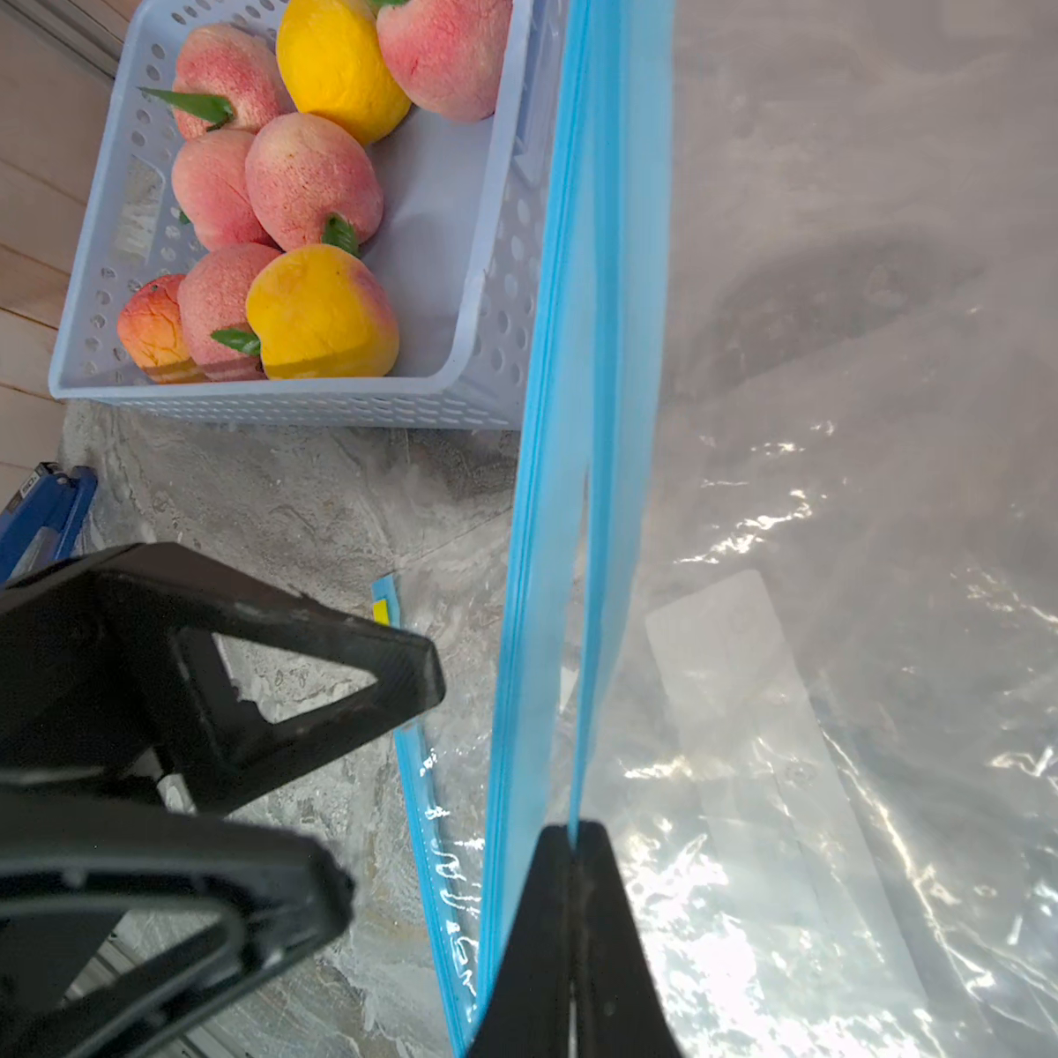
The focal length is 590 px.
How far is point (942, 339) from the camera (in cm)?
21.2
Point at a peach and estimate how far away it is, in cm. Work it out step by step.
Pixel: (309, 163)
Endpoints: (246, 186), (374, 172)
Apparent size = sqrt((374 - 246)**2 + (186 - 172)**2) = 129 px
True size ~ 6.8 cm
Depth = focal length * true size / apparent size = 590 * 6.8 / 129 = 31.1 cm
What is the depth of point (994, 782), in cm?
18.7
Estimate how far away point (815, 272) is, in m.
0.238
